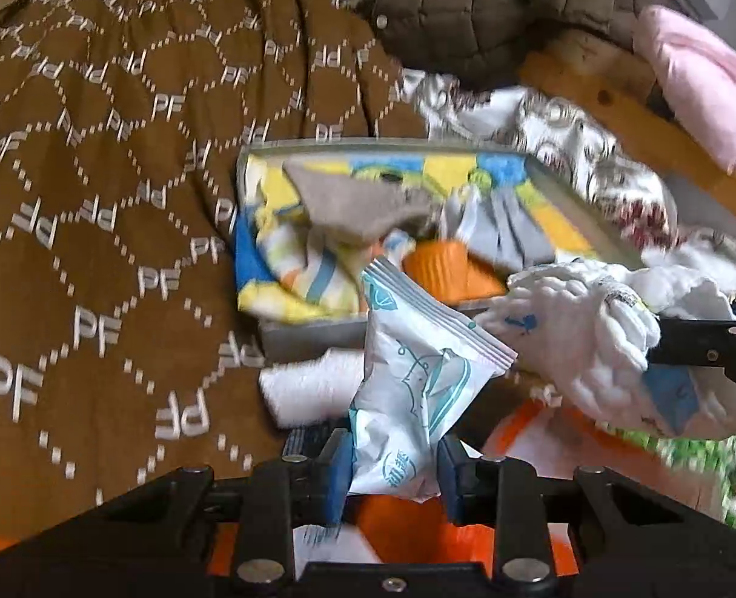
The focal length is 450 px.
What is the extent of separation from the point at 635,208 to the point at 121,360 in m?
0.552

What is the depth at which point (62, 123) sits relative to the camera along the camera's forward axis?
0.874 ft

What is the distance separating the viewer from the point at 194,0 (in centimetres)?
45.2

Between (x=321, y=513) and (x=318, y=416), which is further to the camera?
(x=318, y=416)

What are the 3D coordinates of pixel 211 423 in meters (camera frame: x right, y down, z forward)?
(-0.088, 0.068, 0.236)

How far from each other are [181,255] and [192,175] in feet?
0.328

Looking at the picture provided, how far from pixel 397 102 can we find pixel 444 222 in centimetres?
22.3

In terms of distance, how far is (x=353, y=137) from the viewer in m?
0.502

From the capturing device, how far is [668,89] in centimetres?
46.9

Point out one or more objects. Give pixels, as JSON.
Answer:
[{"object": "white-and-teal packet", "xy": [419, 392]}]

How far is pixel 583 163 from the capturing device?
1.815 ft

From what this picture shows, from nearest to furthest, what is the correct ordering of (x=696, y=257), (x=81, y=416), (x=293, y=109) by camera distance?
1. (x=81, y=416)
2. (x=696, y=257)
3. (x=293, y=109)

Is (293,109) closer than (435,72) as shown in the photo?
Yes

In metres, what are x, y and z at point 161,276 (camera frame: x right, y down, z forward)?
(-0.149, -0.018, 0.303)

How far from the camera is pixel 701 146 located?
0.457 metres

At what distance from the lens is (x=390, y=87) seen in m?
0.513

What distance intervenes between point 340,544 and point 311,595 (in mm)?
156

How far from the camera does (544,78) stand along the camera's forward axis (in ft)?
2.152
